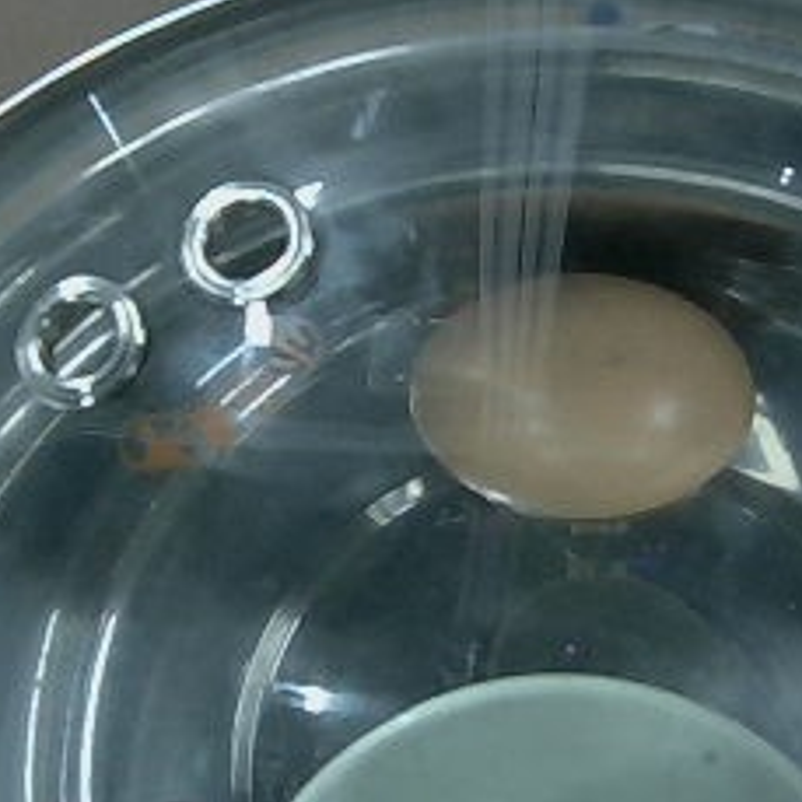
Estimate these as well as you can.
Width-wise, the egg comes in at 6 centimetres.
